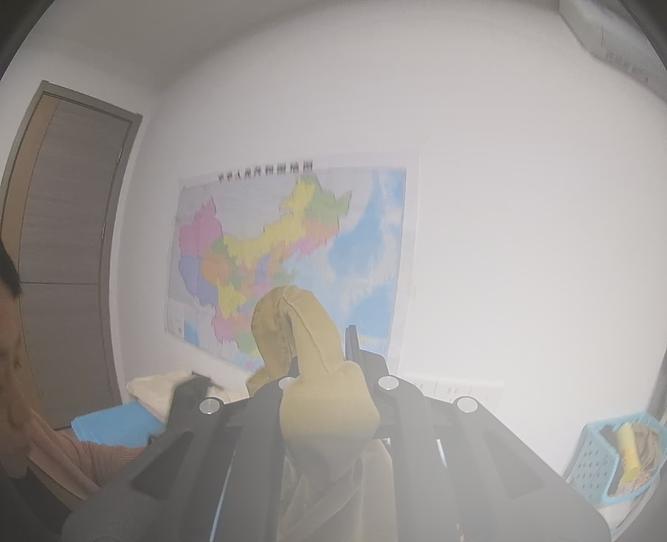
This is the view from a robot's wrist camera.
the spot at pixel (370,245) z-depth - 60 centimeters
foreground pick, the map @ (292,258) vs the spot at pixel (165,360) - the map @ (292,258)
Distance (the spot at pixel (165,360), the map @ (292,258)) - 82 centimeters
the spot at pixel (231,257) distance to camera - 77 centimeters
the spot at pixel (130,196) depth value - 118 centimeters
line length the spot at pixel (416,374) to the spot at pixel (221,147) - 99 centimeters
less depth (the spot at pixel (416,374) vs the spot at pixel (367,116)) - the spot at pixel (416,374)
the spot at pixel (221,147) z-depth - 83 centimeters
